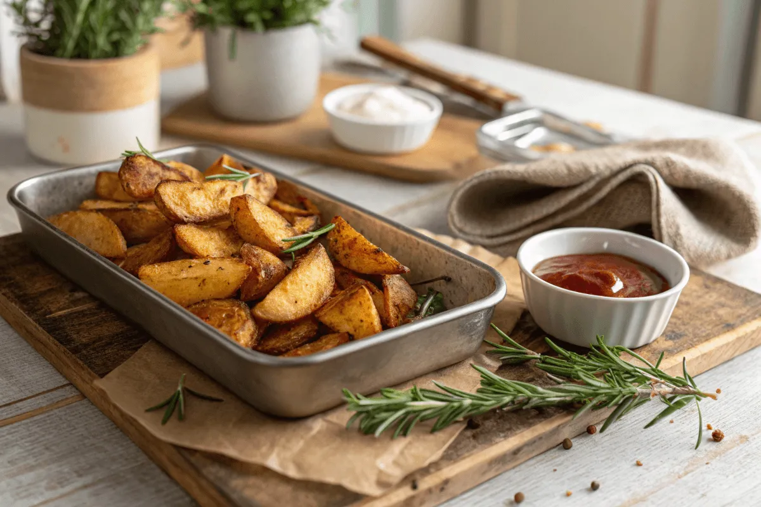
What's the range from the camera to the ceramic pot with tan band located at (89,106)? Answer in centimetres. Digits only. 93.0
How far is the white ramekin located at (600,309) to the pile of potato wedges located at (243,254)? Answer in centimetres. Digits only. 18.5
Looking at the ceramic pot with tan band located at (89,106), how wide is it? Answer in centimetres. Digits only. 9.6
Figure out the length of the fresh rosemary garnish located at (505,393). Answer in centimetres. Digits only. 17.4
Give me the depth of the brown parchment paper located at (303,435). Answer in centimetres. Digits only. 59.7
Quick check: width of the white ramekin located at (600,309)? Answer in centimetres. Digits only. 8.3
